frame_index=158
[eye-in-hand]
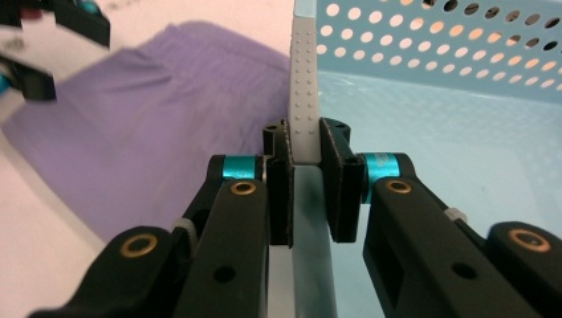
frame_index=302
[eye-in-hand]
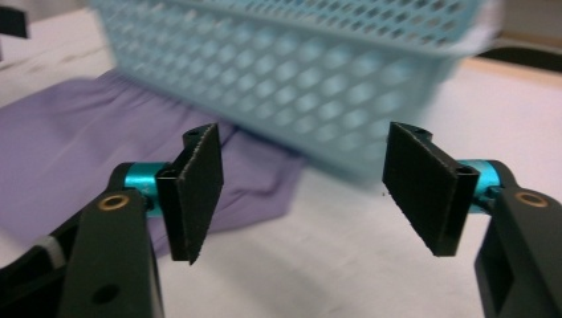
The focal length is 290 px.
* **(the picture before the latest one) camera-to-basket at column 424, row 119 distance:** 24 centimeters
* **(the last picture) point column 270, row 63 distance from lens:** 19 centimeters
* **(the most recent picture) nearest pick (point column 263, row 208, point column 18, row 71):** point column 263, row 208
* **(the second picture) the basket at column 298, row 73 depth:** 18 centimeters
